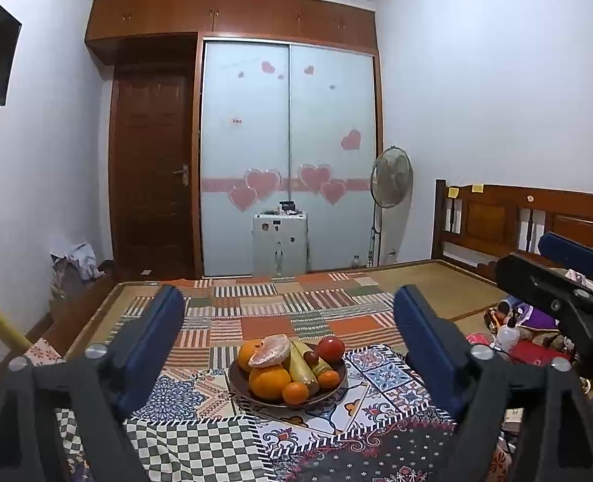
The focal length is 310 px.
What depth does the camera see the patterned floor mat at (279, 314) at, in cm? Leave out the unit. 117.3
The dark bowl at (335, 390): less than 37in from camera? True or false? True.
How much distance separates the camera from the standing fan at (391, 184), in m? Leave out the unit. 2.008
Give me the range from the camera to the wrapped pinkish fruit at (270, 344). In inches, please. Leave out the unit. 18.4
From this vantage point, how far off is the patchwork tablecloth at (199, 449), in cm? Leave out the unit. 32.0
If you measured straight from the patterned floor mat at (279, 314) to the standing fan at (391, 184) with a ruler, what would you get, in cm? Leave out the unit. 128.1
